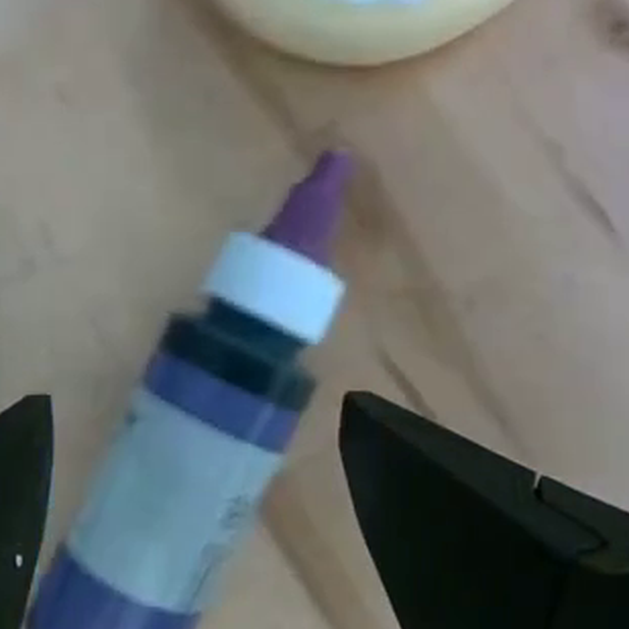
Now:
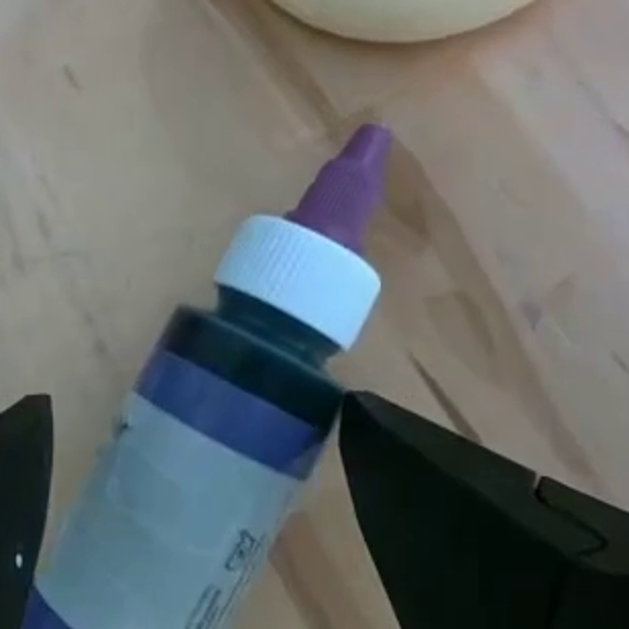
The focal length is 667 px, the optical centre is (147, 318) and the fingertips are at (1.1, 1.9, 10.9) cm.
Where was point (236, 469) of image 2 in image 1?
[229, 450]
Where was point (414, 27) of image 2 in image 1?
[365, 55]
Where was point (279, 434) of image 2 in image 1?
[263, 419]
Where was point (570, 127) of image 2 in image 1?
[504, 138]
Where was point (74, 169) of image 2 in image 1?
[72, 181]
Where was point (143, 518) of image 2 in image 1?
[152, 491]
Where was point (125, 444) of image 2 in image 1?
[136, 432]
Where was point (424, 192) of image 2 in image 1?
[381, 199]
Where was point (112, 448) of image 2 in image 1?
[126, 434]
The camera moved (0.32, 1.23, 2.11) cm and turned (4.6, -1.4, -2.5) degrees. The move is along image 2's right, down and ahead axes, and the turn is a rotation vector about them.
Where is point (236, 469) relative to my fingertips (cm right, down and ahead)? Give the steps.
Match in image 1: (229, 450)
Lens distortion: small
Corrected for the turn = (229, 450) rotated by (-4.6, 1.4, 2.5) degrees = (240, 511)
Shift in y = 511 - 469 = 42 px
Pixels from centre = 511 - 318 = 193 px
Depth = (focal length * move down - pixels from centre * move ahead) / shift = (667 * 1.23 - 193 * 2.11) / 42 = (820.41 - 407.23) / 42 = 413.18 / 42 = 9.8 cm
Right of the camera = (x - centre x) * depth / focal length = (236 - 147) * 9.8 / 667 = 1.3 cm
Down from the camera = (y - centre y) * depth / focal length = (469 - 318) * 9.8 / 667 = 2.2 cm
Offset = (right, down, depth) - fingertips = (1.3, 2.2, 9.8) - (1.1, 1.9, 10.9) = (0.2, 0.3, -1.1) cm
Between the fingers? yes
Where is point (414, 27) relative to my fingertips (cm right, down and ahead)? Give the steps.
Match in image 1: (365, 55)
Lens distortion: small
Corrected for the turn = (365, 55) rotated by (-4.6, 1.4, 2.5) degrees = (387, 123)
Shift in y = 123 - 27 = 96 px
Pixels from centre = 123 - 318 = -195 px
Depth = (focal length * move down - pixels from centre * move ahead) / shift = (667 * 1.23 - (-195) * 2.11) / 96 = (820.41 - (-411.45)) / 96 = 1231.86 / 96 = 12.8 cm
Right of the camera = (x - centre x) * depth / focal length = (414 - 147) * 12.8 / 667 = 5.1 cm
Down from the camera = (y - centre y) * depth / focal length = (27 - 318) * 12.8 / 667 = -5.6 cm
Offset = (right, down, depth) - fingertips = (5.1, -5.6, 12.8) - (1.1, 1.9, 10.9) = (4.0, -7.5, 1.9) cm
Between the fingers? no
